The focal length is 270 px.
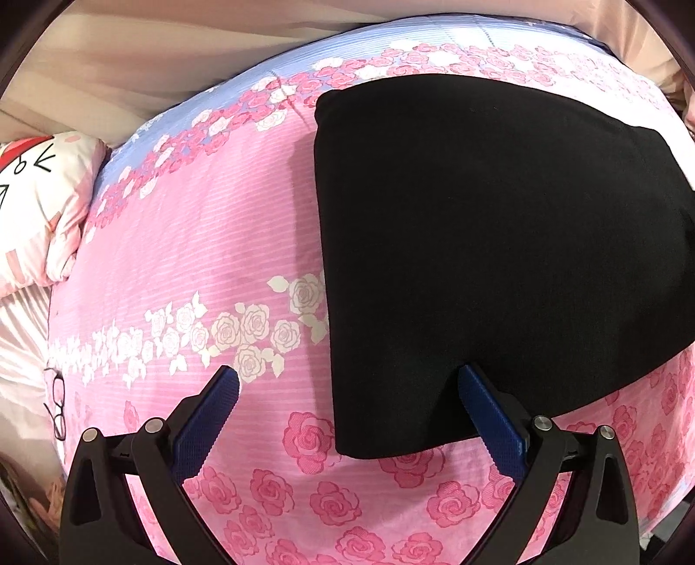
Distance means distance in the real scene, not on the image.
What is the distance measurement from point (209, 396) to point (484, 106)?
7.91 inches

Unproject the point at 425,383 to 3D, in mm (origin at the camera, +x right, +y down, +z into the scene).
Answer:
(33, 40, 109)

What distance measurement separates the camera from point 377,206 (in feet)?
0.414

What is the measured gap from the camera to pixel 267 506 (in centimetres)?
12.7

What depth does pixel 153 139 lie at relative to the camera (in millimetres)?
315

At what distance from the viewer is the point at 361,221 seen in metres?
0.128

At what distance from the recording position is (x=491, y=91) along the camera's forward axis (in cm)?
11.6

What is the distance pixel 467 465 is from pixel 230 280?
0.625 ft

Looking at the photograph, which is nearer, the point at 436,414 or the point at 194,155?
the point at 436,414

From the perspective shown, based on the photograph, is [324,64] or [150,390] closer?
[150,390]

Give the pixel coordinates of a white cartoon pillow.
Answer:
(39, 196)

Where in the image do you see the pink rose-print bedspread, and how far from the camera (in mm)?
[196,261], 194 mm

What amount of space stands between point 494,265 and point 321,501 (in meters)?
0.158

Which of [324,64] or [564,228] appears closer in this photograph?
[564,228]

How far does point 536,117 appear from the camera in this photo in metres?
0.111

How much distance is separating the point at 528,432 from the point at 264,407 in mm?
140

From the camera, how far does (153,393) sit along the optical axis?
17.0 cm

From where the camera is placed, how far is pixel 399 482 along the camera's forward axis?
118 millimetres

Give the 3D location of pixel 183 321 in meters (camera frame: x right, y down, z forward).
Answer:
(-0.129, 0.023, 0.181)
